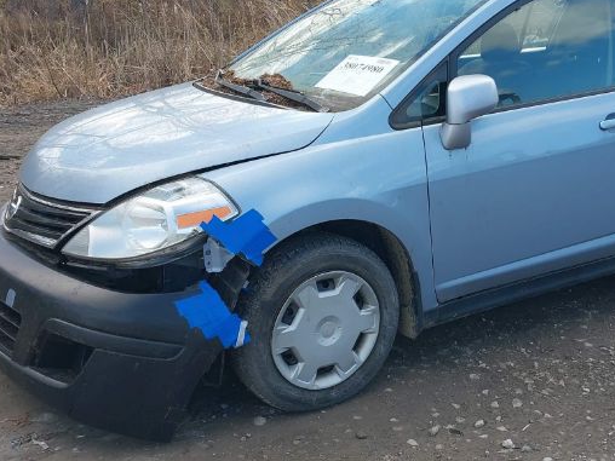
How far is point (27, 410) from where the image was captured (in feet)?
11.5

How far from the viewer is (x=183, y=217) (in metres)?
3.01

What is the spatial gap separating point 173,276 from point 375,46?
1.52 metres

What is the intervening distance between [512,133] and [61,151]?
1.95m

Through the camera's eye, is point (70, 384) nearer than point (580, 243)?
Yes

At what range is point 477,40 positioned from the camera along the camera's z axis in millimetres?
3608

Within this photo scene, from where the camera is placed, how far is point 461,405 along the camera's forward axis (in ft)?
11.4

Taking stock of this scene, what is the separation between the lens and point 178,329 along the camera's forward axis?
2.97m

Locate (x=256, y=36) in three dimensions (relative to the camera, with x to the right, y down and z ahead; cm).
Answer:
(-72, -273, 1162)

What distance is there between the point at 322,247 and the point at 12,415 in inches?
56.8

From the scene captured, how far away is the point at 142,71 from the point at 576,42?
7.90 meters

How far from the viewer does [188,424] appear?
11.1ft

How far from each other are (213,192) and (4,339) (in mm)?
1029

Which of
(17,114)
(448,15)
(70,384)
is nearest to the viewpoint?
(70,384)

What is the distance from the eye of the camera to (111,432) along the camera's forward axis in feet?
10.6

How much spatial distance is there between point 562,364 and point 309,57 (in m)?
1.93

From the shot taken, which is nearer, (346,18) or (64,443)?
(64,443)

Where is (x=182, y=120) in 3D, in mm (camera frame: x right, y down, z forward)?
(-539, -479, 3618)

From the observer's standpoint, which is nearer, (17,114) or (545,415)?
(545,415)

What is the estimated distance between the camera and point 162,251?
3.00 m

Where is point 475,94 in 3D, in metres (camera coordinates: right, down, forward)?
(0.69, -0.56, 3.34)

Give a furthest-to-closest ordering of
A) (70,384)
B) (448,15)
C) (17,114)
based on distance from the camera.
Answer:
(17,114) > (448,15) > (70,384)

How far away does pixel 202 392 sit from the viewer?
11.7 ft
